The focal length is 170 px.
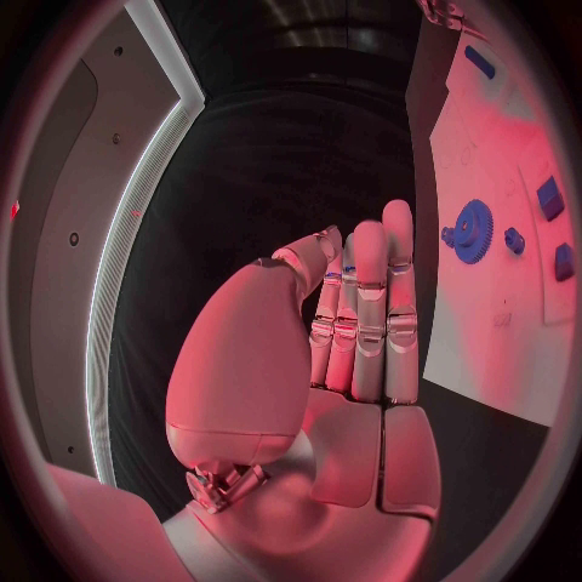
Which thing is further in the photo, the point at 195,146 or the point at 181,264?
the point at 195,146

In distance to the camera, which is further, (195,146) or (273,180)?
(195,146)

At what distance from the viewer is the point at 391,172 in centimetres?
67.7

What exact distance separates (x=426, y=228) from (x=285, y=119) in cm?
101.9

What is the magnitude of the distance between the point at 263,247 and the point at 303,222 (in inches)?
7.67

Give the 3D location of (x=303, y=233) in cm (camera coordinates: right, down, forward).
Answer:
(4.1, -19.8, 68.5)

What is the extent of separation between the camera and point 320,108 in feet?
2.64

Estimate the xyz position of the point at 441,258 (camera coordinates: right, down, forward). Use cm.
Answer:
(22.4, -4.0, 18.9)

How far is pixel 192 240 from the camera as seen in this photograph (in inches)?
30.17

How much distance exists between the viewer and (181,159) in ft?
3.05

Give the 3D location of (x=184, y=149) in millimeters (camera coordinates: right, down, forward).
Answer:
(-857, -895, 947)

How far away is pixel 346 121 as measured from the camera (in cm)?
76.1

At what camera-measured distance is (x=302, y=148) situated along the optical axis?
0.77 metres

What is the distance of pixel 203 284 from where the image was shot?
28.02 inches

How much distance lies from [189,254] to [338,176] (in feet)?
2.67

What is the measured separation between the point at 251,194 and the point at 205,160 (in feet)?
1.62

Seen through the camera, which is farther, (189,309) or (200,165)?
(200,165)

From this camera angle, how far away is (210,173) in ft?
2.75

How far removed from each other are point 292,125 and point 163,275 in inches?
40.80

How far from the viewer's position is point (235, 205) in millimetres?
762

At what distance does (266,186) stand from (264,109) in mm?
608
